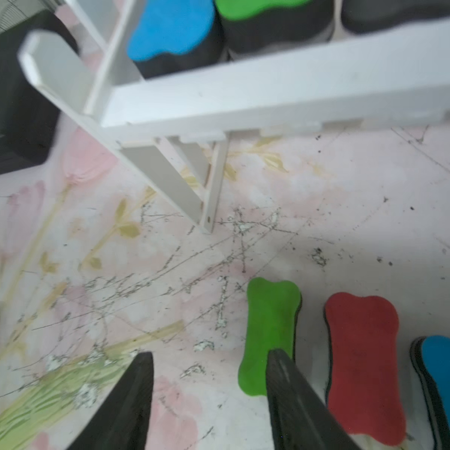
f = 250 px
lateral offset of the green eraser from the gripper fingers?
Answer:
right 4.1 cm
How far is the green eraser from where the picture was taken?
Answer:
roughly 17.0 cm
